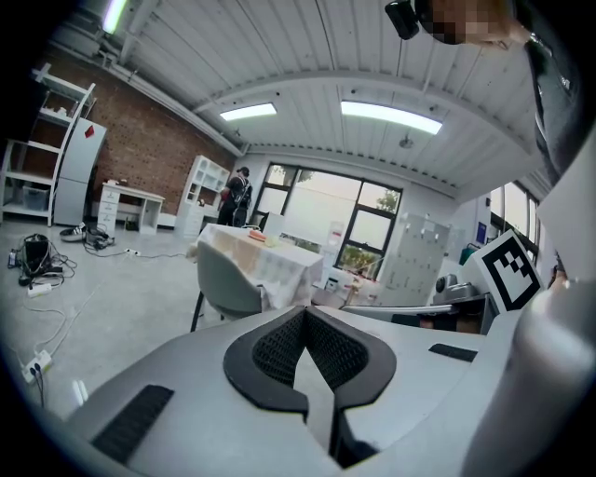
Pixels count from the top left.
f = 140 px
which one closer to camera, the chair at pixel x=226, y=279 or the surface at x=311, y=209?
The chair at pixel x=226, y=279
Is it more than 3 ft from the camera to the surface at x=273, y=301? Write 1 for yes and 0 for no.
0
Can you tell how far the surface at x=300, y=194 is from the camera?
Roughly 11.5 ft
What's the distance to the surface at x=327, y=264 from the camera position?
Roughly 8.4 ft
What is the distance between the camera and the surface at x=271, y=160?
Roughly 12.2 ft
